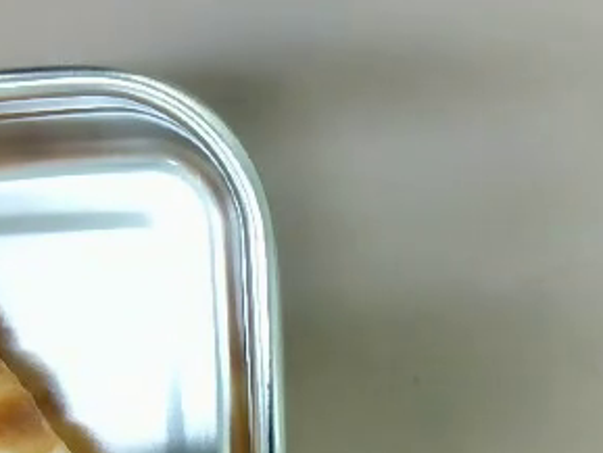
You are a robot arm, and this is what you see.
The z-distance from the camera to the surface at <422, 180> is 17.7 centimeters.
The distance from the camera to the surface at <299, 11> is 17.2 centimeters.
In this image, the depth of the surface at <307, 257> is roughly 17.7 centimeters.
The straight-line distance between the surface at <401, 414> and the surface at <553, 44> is 9.8 centimeters.
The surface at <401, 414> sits 18.2 centimeters from the camera.
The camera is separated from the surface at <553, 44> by 17.6 centimeters.
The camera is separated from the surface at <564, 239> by 18.0 centimeters.
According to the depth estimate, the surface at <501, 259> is 18.0 centimeters from the camera.
